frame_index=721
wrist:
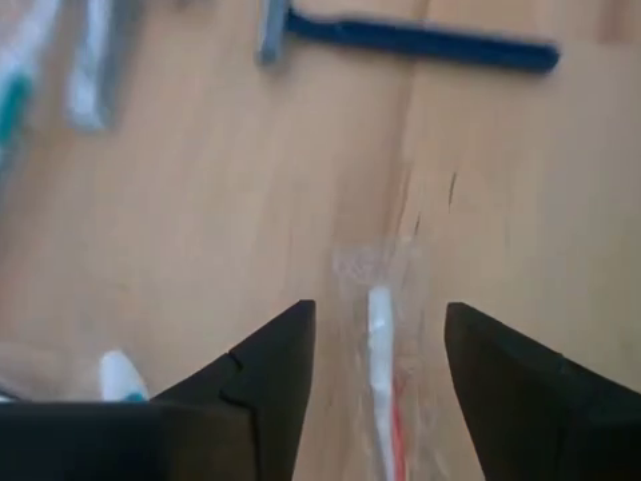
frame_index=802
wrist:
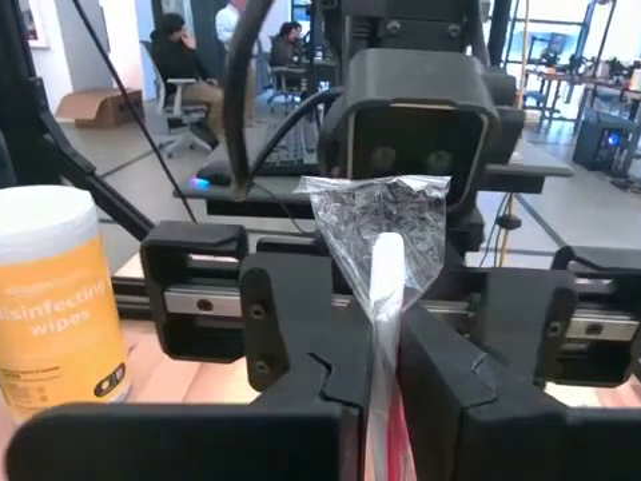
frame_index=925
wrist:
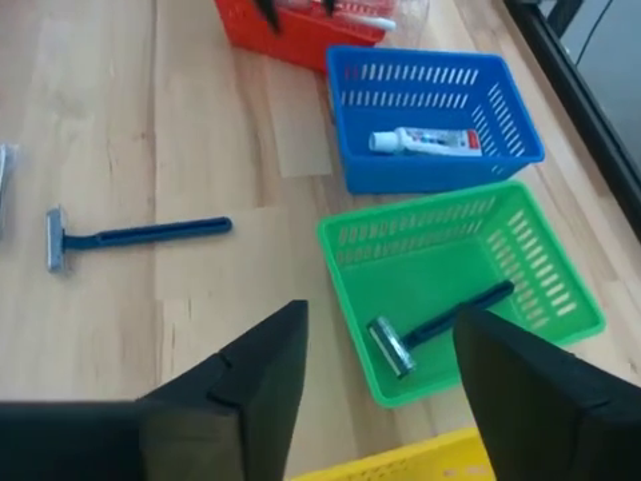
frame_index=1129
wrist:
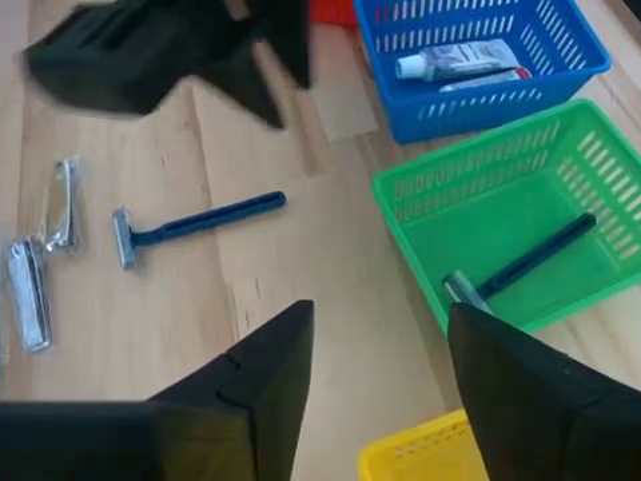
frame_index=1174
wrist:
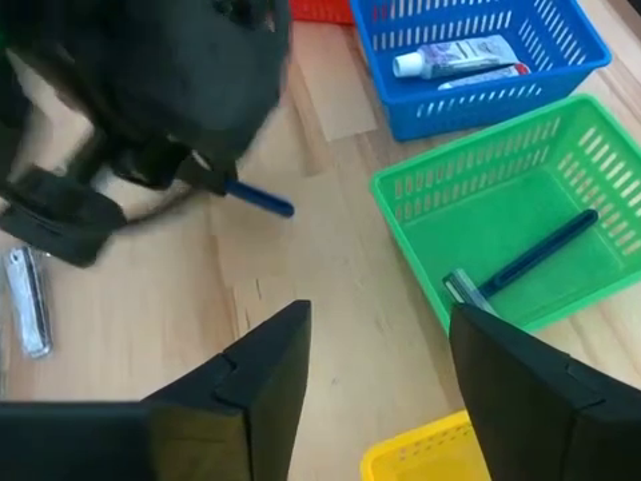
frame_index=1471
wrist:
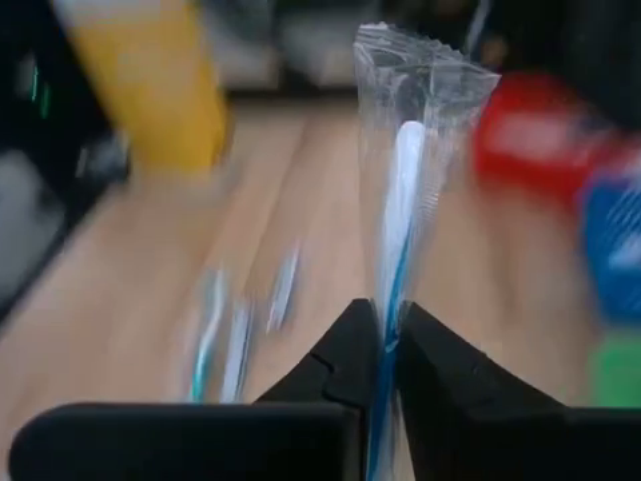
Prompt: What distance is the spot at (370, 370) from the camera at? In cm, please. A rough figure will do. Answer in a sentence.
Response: The distance between the camera and the spot at (370, 370) comes out to 7 cm.

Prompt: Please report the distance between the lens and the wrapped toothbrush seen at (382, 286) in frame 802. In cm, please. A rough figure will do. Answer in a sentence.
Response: The depth of the wrapped toothbrush seen at (382, 286) in frame 802 is 10 cm.

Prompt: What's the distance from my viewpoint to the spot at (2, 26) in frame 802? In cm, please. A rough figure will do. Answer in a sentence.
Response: Measured from the camera, the spot at (2, 26) in frame 802 is 44 cm away.

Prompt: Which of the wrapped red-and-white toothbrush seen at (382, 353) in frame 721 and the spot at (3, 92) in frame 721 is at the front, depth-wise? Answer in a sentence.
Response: In the comparison between the wrapped red-and-white toothbrush seen at (382, 353) in frame 721 and the spot at (3, 92) in frame 721, the closer to the camera is the wrapped red-and-white toothbrush seen at (382, 353) in frame 721.

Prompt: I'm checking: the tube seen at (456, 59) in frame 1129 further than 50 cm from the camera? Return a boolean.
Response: False

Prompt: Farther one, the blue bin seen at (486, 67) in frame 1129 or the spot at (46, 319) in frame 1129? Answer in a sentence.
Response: Of the pair the blue bin seen at (486, 67) in frame 1129 and the spot at (46, 319) in frame 1129, the one farther out is the blue bin seen at (486, 67) in frame 1129.

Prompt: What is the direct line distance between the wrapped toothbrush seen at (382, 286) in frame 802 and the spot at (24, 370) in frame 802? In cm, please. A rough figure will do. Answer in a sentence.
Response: Between the wrapped toothbrush seen at (382, 286) in frame 802 and the spot at (24, 370) in frame 802, the distance is 40 cm.

